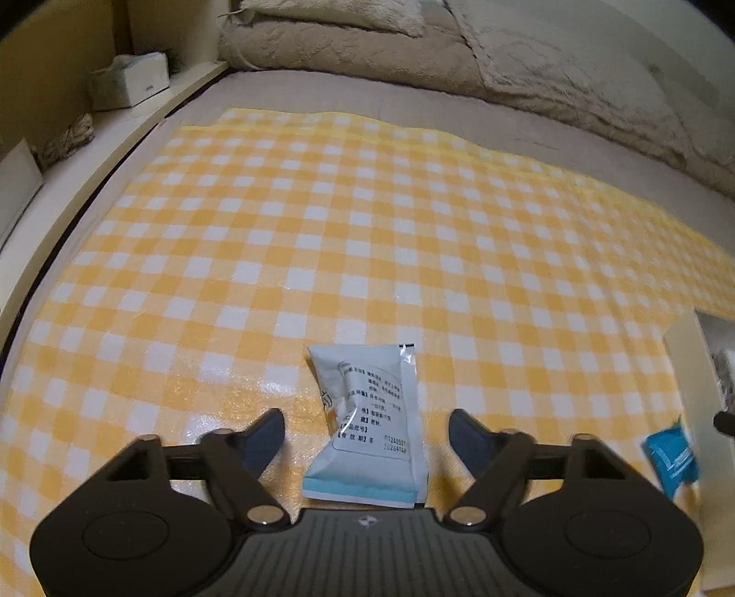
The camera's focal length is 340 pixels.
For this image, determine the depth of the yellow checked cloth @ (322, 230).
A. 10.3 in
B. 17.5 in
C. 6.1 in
A
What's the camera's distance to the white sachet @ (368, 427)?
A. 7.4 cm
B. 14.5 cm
B
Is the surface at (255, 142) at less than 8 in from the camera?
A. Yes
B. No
B
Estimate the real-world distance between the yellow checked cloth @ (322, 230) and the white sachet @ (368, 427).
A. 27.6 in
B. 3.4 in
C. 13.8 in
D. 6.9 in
D
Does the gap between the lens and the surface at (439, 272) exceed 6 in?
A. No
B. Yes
B
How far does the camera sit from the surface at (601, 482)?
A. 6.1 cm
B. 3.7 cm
A
